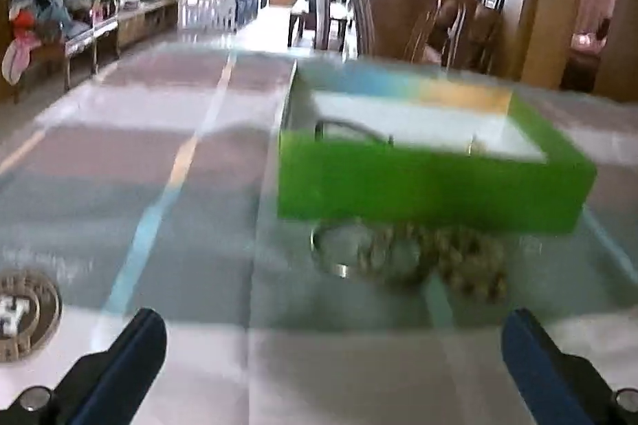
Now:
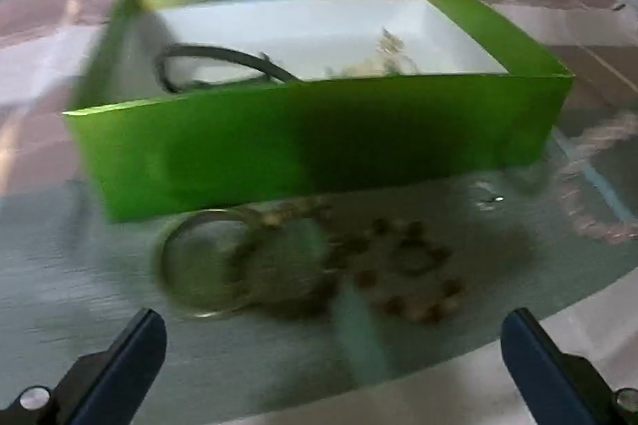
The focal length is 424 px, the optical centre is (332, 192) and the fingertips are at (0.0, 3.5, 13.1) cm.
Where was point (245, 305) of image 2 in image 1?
[367, 276]
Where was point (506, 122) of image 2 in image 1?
[550, 199]
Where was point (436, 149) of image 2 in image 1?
[500, 208]
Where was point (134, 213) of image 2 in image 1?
[295, 211]
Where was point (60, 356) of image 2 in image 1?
[231, 283]
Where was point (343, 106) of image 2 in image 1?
[442, 172]
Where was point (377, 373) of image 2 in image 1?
[448, 329]
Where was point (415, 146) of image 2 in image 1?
[487, 202]
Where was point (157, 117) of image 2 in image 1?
[323, 159]
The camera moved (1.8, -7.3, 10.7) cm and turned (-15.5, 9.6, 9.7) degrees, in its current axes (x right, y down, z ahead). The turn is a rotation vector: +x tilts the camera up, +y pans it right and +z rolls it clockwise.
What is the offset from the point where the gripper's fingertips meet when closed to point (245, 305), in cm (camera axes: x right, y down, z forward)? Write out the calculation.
In image 1: (367, 276)
Lens distortion: small
Corrected for the turn = (367, 276) rotated by (15.5, -9.6, -9.7) degrees = (299, 159)
Parallax in y = 159 - 305 = -146 px
Pixels from centre = 159 - 192 = -33 px
Depth = (focal length * move down - pixels from centre * move ahead) / parallax = (424 * (-7.3) - (-33) * 10.7) / (-146) = (-3095.2 - (-353.1)) / (-146) = -2742.1 / (-146) = 18.8 cm
Right of the camera ~ -4.0 cm
Down from the camera ~ 5.2 cm
Offset = (right, down, depth) - fingertips = (-4.0, 5.2, 18.8) - (0.0, 3.5, 13.1) = (-4.0, 1.7, 5.7) cm
Between the fingers? no
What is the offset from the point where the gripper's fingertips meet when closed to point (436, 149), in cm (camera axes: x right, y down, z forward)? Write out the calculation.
In image 1: (500, 208)
Lens distortion: small
Corrected for the turn = (500, 208) rotated by (15.5, -9.6, -9.7) degrees = (417, 71)
Parallax in y = 71 - 149 = -78 px
Pixels from centre = 71 - 192 = -121 px
Depth = (focal length * move down - pixels from centre * move ahead) / parallax = (424 * (-7.3) - (-121) * 10.7) / (-78) = (-3095.2 - (-1294.7)) / (-78) = -1800.5 / (-78) = 23.1 cm
Right of the camera ~ 5.9 cm
Down from the camera ~ -2.4 cm
Offset = (right, down, depth) - fingertips = (5.9, -2.4, 23.1) - (0.0, 3.5, 13.1) = (5.9, -5.9, 10.0) cm
Between the fingers? no
